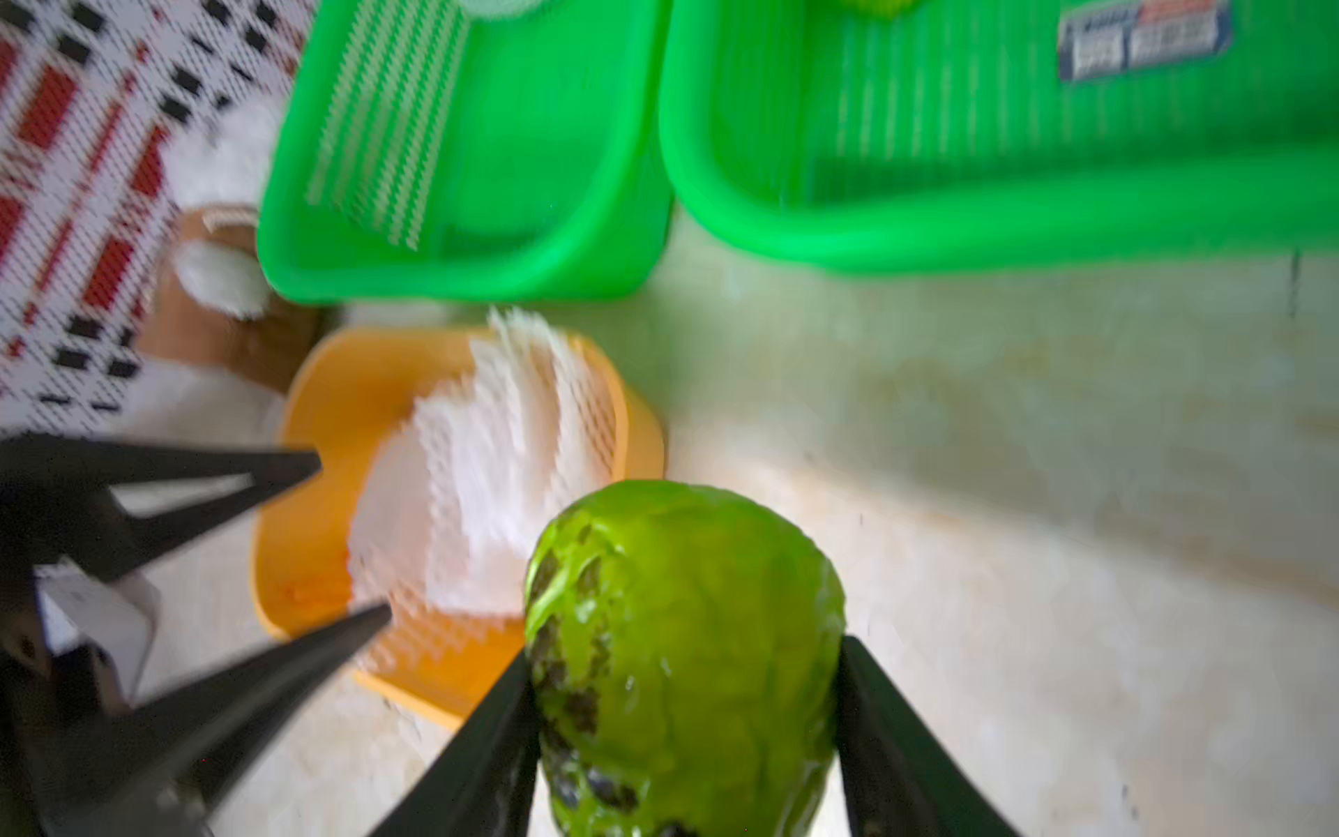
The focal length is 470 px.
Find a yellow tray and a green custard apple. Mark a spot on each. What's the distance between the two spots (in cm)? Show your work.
Yellow tray: pixel (365, 376), depth: about 31.0 cm
Green custard apple: pixel (685, 600), depth: about 7.3 cm
Offset in the image plane: about 21.2 cm
Depth offset = 31.0 - 7.3 = 23.7 cm
Straight-line distance = sqrt(offset in the image plane^2 + depth offset^2) = sqrt(21.2^2 + 23.7^2) = 31.8 cm
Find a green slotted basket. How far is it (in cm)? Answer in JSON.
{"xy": [467, 176], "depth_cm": 36.5}
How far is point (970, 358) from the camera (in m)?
0.205
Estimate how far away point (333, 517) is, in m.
0.308
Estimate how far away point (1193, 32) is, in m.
0.191
